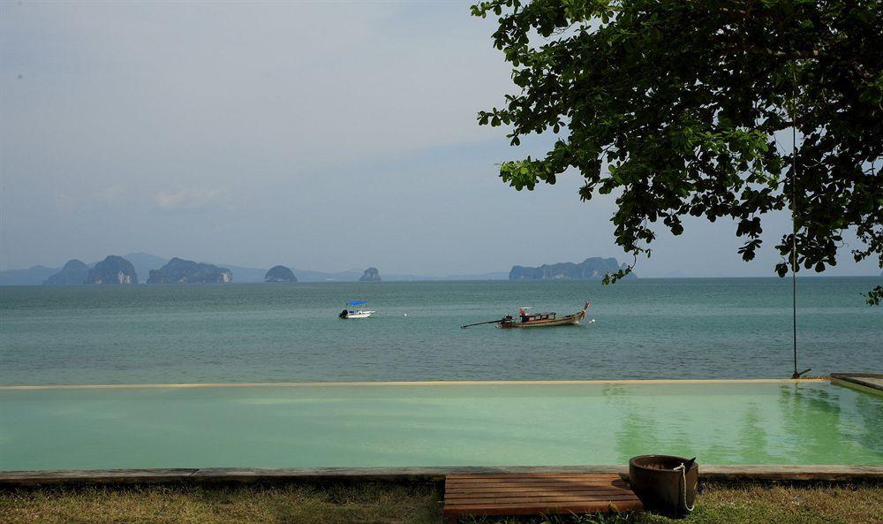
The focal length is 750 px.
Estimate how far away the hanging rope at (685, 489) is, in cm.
509.8
